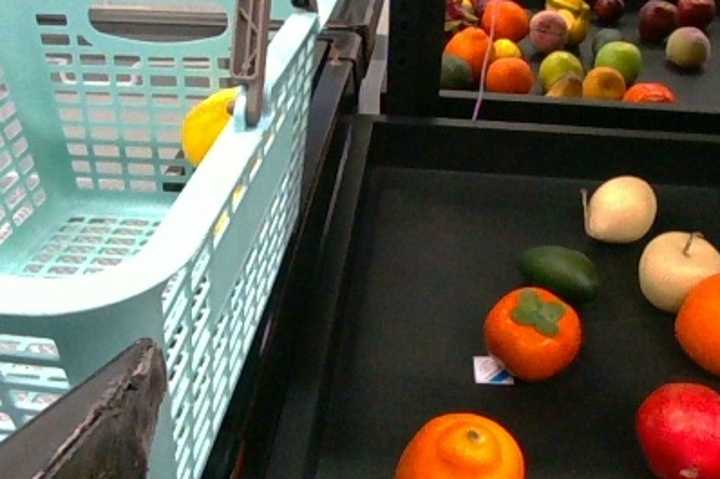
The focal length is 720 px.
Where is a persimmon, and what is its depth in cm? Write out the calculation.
Location: (532, 333)
Endpoints: (500, 299), (567, 366)
Span in the image = √((567 − 500)² + (366 − 299)²) = 95 px
True span ≈ 8.4 cm
Depth = focal length × true span ÷ span in the image = 720 × 8.4 ÷ 95 = 63.7 cm
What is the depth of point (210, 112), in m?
0.503
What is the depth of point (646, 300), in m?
0.762
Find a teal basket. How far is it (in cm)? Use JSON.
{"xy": [26, 158], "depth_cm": 56.1}
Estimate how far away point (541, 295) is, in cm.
66.2
